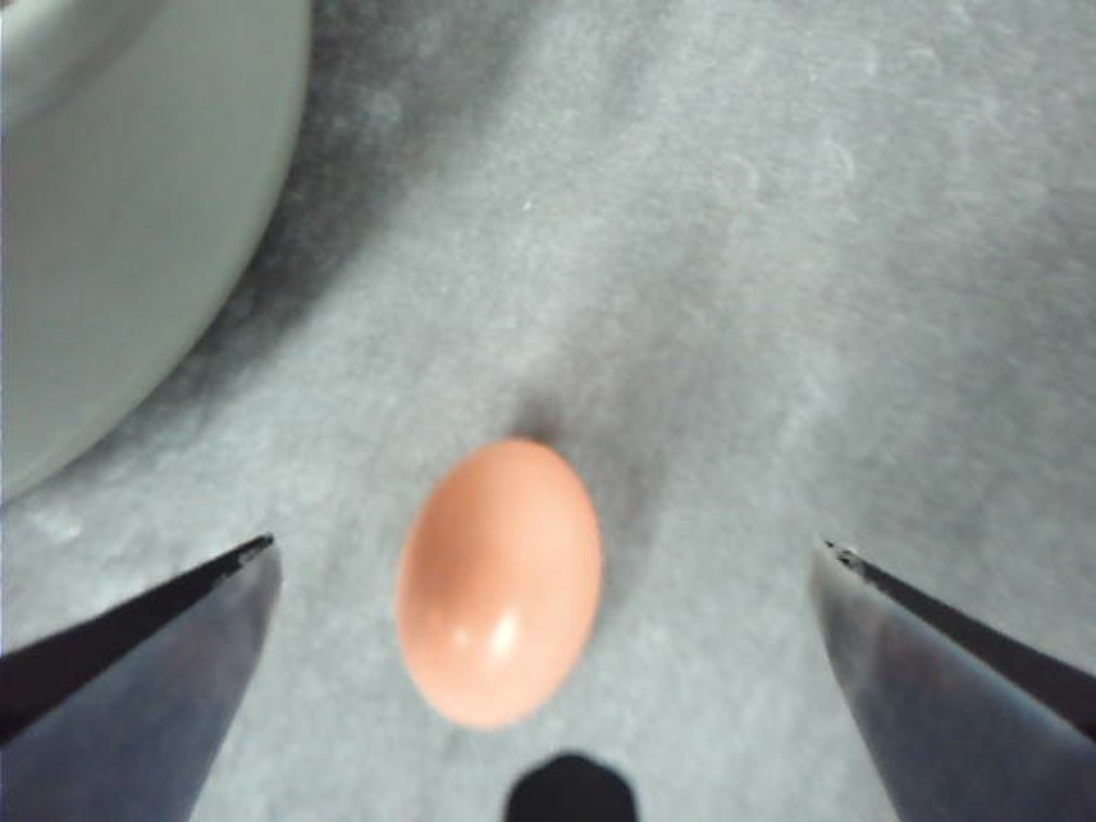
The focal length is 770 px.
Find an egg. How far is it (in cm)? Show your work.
Position in the image: (500, 581)
Edges: (464, 723), (534, 442)
Size in the image = √((534 − 464)² + (723 − 442)²) = 290 px
True size ≈ 5.9 cm
Depth = focal length × true size / size in the image = 770 × 5.9 / 290 = 15.7 cm
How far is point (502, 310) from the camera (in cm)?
19.6
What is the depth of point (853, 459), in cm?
18.2
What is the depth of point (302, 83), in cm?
18.3
